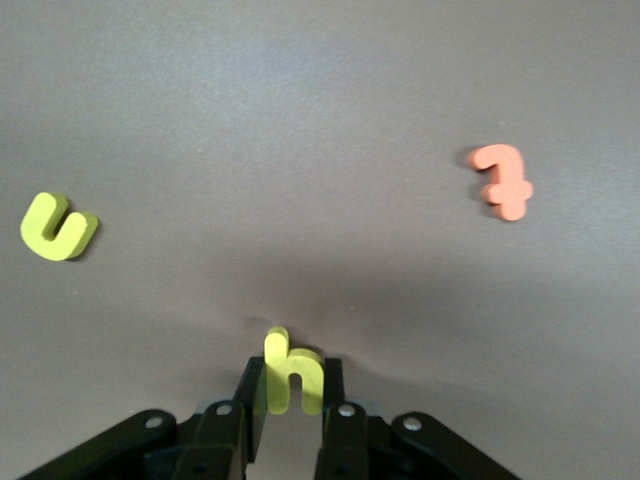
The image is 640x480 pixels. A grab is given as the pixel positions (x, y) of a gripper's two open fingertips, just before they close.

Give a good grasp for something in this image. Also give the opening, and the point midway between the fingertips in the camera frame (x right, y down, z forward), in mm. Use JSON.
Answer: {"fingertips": [[50, 167], [76, 283]], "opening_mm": 49, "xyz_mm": [-109, -6, 161]}

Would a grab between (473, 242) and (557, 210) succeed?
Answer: No

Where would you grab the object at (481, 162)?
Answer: [[455, 202], [543, 160]]

